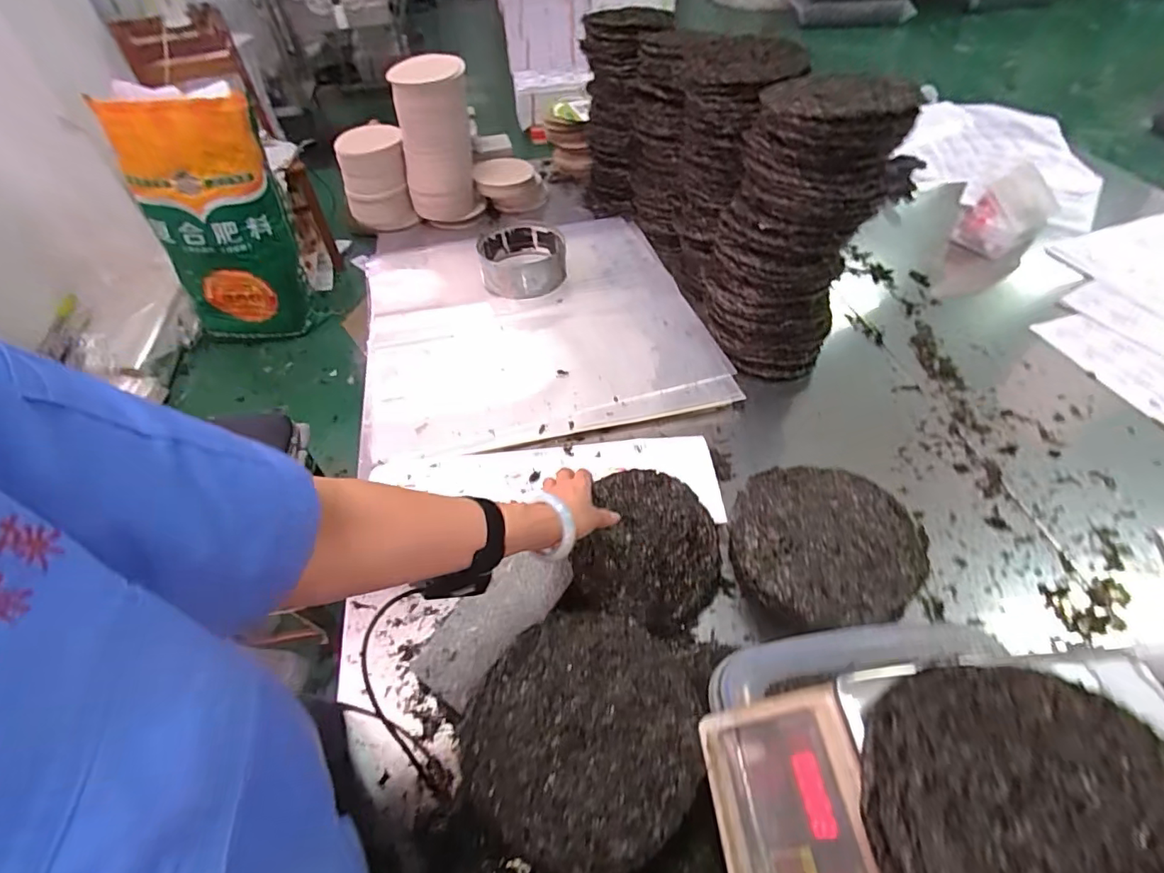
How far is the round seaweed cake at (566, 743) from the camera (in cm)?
48.1
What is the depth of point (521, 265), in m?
1.14
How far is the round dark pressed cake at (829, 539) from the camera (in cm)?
64.0
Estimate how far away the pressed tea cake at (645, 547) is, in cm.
71.9
